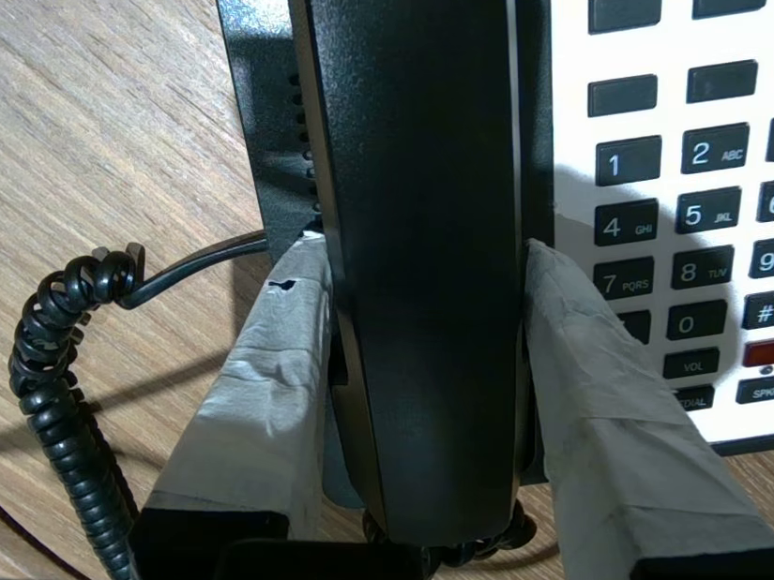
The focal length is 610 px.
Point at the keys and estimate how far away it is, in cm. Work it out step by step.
Position in the image: (715, 206)
Endpoints: (677, 215), (740, 205)
Apparent span = √((740 − 677)² + (215 − 205)²) = 64 px
Real span ≈ 1.4 cm
Depth = focal length × real span ÷ apparent span = 610 × 1.4 ÷ 64 = 13.3 cm
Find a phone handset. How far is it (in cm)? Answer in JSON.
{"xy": [415, 178], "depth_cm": 12.2}
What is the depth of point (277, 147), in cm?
15.2
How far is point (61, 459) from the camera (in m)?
0.202
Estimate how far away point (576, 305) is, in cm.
12.1
